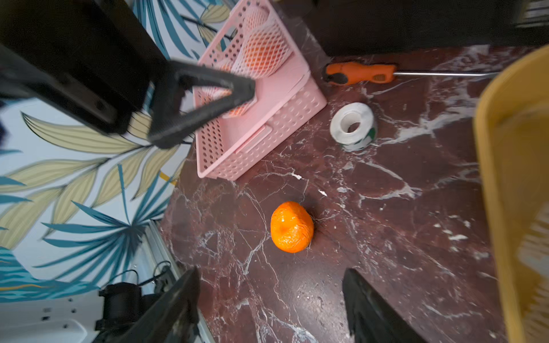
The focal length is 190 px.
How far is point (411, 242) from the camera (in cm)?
20.3
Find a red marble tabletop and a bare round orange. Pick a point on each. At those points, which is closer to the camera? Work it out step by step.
Red marble tabletop: at (387, 208), depth: about 22.5 cm
Bare round orange: at (292, 227), depth: about 25.2 cm
Compare the depths: 22.5 < 25.2
Closer to the camera: red marble tabletop
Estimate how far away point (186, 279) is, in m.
0.08
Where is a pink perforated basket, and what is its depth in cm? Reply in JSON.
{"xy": [268, 134], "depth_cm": 31.5}
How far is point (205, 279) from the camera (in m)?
0.40
